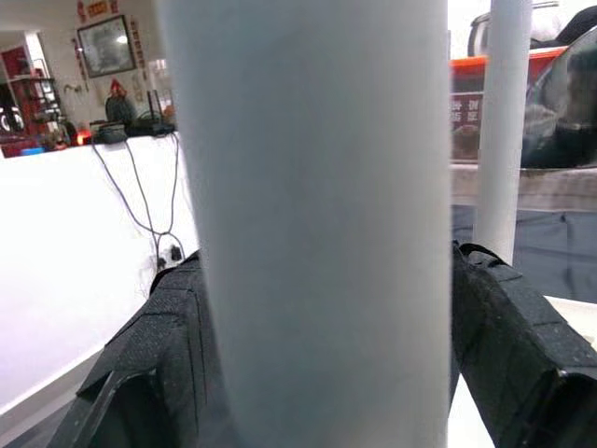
Out of the spot at (498, 345) and the spot at (588, 273), the one further from the camera is the spot at (588, 273).
From the lens, the spot at (582, 407) is about 2 inches away.
Going straight from the spot at (588, 273) to the spot at (582, 407) covers 21 inches.
The distance of the spot at (104, 357) from the spot at (484, 357) is about 3 inches.
The vector from the spot at (189, 346) to the spot at (498, 345) has a length of 2 inches.
By my estimate, the spot at (484, 357) is 3 inches from the camera.
The range from the camera to the spot at (189, 346) is 3 inches.
